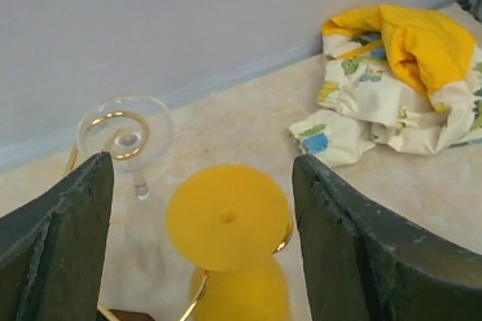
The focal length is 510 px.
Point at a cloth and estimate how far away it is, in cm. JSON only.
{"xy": [411, 86], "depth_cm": 63.0}
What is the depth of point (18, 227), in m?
0.092
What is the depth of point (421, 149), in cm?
61.4
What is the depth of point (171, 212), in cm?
31.6
